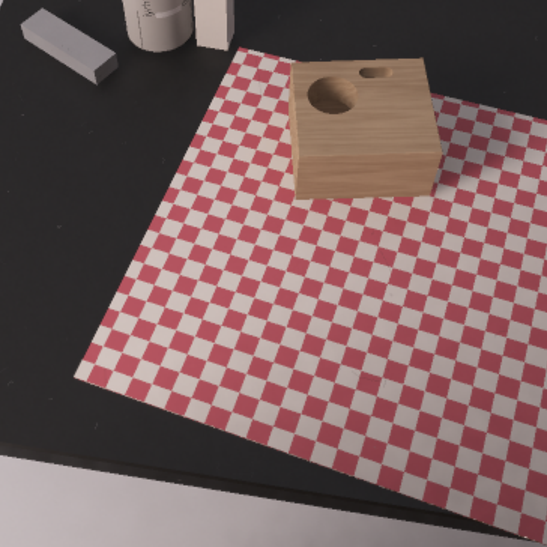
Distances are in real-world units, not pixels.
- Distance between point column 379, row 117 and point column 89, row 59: 11 inches
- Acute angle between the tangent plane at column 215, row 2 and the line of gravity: 0°
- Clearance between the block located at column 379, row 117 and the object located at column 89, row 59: 7 inches
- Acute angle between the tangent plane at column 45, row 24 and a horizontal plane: 0°
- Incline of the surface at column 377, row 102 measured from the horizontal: 0°
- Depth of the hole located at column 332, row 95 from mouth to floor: 1 inch
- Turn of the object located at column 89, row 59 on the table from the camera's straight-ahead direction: 55°
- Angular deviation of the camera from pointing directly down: 31°
